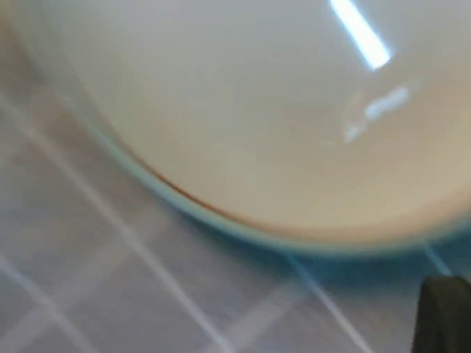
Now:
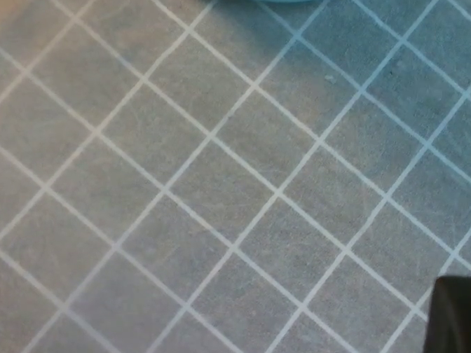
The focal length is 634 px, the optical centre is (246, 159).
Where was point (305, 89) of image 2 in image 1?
out of view
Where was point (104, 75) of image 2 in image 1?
[2, 294]
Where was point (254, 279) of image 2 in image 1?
out of view
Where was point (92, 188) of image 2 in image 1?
out of view
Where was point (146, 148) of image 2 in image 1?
out of view
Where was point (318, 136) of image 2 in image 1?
out of view
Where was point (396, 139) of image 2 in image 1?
out of view
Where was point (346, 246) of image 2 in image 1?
out of view
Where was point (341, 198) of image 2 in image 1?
out of view
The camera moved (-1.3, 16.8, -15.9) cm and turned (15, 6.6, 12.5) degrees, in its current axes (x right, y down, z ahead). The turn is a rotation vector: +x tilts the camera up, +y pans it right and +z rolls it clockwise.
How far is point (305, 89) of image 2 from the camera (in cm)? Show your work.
In image 1: out of view, so can't triangulate
Depth by eye: about 36.4 cm
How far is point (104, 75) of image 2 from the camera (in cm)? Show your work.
In image 1: (2, 294)
Lens distortion: small
With the camera's turn undone = (2, 294) rotated by (-15, -6.6, -12.5) degrees = (-58, 564)
Disparity in y = 564 - 75 = 489 px
Pixels from centre = 564 - 159 = 405 px
Depth = (focal length * move down - pixels from centre * move ahead) / disparity = (634 * 16.8 - 405 * (-15.9)) / 489 = (10651.2 - (-6439.5)) / 489 = 17090.7 / 489 = 35.0 cm
